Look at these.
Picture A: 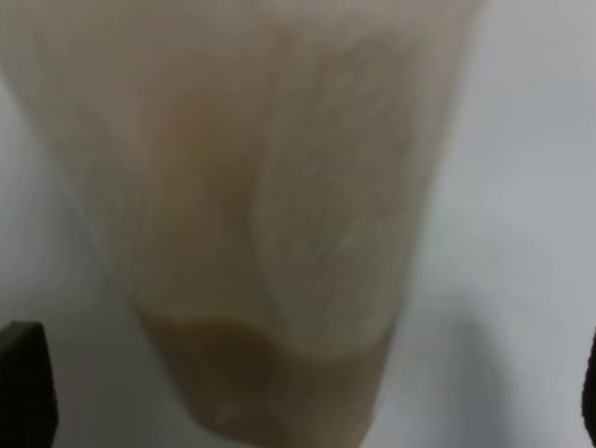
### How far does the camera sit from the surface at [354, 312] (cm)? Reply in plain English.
Measured from the camera, the surface at [354, 312] is 17.0 centimetres away.

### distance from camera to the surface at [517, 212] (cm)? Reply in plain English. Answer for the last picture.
The range from the camera to the surface at [517, 212] is 18.7 centimetres.

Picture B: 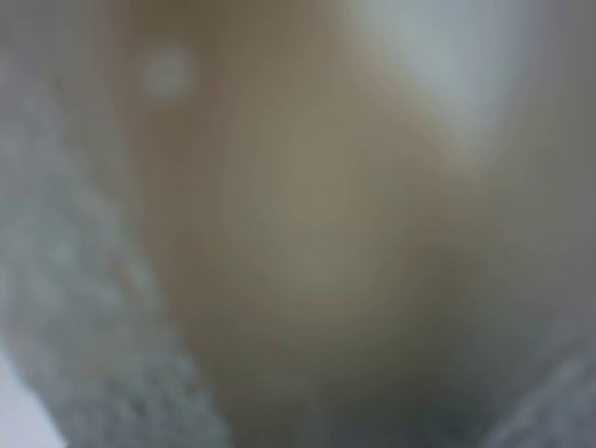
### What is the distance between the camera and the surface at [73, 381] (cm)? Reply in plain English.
The surface at [73, 381] lies at roughly 7.4 centimetres from the camera.

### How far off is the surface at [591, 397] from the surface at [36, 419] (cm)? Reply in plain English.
The distance of the surface at [36, 419] from the surface at [591, 397] is about 7.0 centimetres.

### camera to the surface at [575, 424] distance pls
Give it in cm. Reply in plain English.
The surface at [575, 424] sits 7.0 centimetres from the camera.

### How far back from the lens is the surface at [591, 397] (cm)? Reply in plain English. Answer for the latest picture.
In camera coordinates, the surface at [591, 397] has a depth of 6.9 centimetres.

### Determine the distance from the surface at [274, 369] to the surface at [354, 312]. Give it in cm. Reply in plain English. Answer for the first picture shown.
The real-world distance between the surface at [274, 369] and the surface at [354, 312] is approximately 2.5 centimetres.

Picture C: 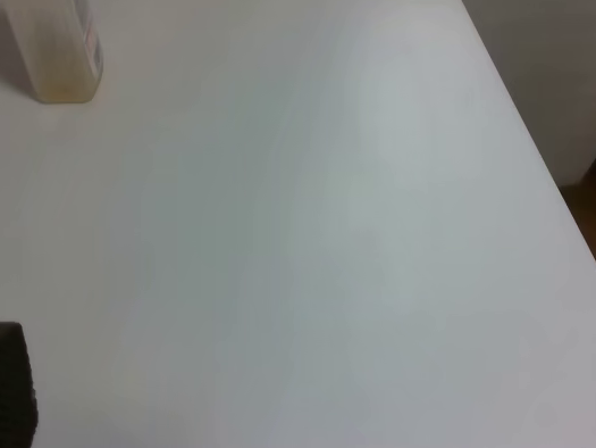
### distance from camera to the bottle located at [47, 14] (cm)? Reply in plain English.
The camera sees the bottle located at [47, 14] at a depth of 42.1 centimetres.

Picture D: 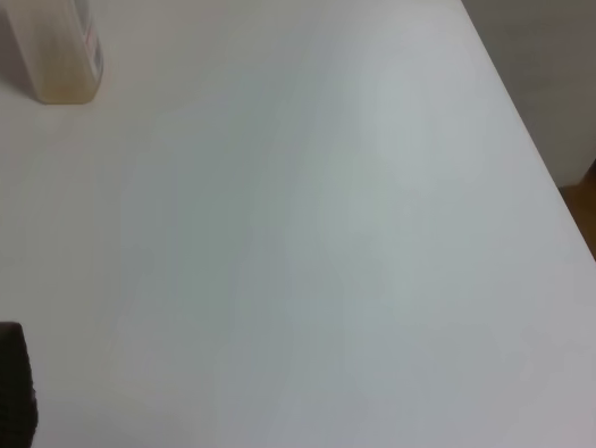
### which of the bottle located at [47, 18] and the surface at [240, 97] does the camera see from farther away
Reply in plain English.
Between the surface at [240, 97] and the bottle located at [47, 18], the one that lies farther from the camera is the surface at [240, 97].

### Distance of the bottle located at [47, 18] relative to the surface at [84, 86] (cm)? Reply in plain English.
The 3D distance between the surface at [84, 86] and the bottle located at [47, 18] comes to 5.6 centimetres.

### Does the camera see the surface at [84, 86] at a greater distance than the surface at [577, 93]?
No.

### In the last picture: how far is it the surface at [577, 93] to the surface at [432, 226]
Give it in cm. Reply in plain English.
The distance separating the surface at [577, 93] and the surface at [432, 226] is roughly 97.3 centimetres.

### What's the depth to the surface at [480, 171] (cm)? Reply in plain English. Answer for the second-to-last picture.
From where the picture was taken, the surface at [480, 171] is about 45.9 centimetres away.

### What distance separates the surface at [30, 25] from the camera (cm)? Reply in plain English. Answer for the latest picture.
The camera is separated from the surface at [30, 25] by 42.6 centimetres.

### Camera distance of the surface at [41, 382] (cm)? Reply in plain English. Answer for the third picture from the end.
The distance between the lens and the surface at [41, 382] is 7.3 centimetres.

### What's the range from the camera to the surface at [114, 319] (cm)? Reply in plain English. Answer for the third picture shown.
The estimated depth of the surface at [114, 319] from the camera is 36.9 centimetres.

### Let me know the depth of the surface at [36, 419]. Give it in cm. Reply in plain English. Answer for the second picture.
The surface at [36, 419] has a depth from the camera of 7.3 centimetres.

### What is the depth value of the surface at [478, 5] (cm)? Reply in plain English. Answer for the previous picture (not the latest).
The surface at [478, 5] is at a depth of 103.4 centimetres.

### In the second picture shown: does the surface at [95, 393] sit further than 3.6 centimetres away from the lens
Yes.

